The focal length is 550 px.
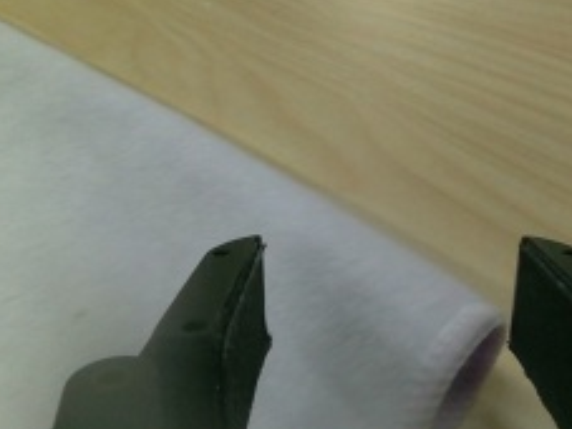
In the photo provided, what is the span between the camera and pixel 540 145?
0.160 metres

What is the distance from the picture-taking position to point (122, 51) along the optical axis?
0.224 m

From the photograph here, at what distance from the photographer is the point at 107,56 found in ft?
0.735

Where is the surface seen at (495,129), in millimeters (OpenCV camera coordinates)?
(66, -26, 167)

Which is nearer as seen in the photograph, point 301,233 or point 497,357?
point 497,357

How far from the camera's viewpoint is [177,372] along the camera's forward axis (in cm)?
7.1

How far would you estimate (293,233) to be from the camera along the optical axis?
0.152 metres

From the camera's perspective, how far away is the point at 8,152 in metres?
0.203

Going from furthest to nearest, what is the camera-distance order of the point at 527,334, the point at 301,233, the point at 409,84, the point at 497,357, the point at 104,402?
the point at 409,84 > the point at 301,233 > the point at 497,357 > the point at 527,334 > the point at 104,402

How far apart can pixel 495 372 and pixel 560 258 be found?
0.044 meters

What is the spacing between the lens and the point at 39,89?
0.220 m

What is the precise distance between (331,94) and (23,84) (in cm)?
12.1

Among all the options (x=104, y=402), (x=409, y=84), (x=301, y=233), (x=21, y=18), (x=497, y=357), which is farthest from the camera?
(x=21, y=18)

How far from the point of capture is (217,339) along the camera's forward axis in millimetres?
72

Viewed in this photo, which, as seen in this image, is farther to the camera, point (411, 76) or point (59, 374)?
point (411, 76)

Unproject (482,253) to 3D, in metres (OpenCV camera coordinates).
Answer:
(0.054, 0.011, 0.145)

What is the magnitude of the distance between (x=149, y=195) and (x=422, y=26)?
4.46 inches

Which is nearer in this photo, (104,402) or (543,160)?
(104,402)

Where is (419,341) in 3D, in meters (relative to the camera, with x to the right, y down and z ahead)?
(0.026, 0.024, 0.102)

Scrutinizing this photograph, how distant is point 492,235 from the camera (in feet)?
0.482

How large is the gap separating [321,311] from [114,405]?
0.228 feet

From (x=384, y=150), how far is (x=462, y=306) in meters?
0.076
